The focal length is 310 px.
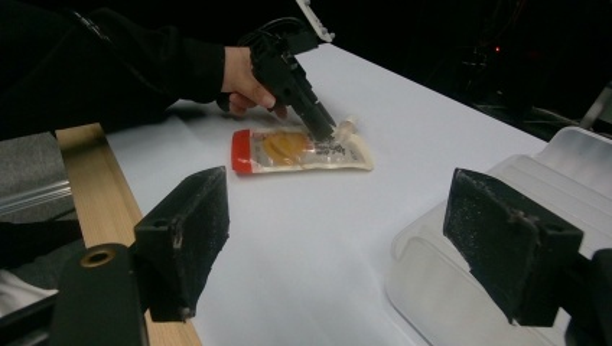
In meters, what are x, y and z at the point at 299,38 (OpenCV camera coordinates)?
(-0.007, -0.154, 0.359)

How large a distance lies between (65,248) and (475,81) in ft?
6.947

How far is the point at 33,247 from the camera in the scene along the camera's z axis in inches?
13.75

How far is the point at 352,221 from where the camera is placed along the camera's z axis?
0.307 m

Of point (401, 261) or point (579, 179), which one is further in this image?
point (579, 179)

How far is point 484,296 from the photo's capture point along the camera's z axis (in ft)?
0.505

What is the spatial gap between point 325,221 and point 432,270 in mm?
139

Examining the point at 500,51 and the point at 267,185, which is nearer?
the point at 267,185

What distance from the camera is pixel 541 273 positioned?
0.220ft

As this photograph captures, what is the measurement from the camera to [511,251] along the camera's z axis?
0.073m

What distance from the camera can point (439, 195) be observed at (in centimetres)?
34.4

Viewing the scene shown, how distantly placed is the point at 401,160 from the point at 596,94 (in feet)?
6.061

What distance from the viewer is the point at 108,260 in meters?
0.061

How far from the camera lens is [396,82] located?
0.573 m

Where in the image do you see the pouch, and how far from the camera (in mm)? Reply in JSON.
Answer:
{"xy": [296, 147], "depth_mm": 363}

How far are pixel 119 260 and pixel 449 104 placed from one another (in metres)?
0.551

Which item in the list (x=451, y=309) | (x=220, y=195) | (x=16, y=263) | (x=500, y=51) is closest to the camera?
(x=220, y=195)

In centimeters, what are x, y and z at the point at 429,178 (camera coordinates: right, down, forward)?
(14.5, 0.6, 36.6)
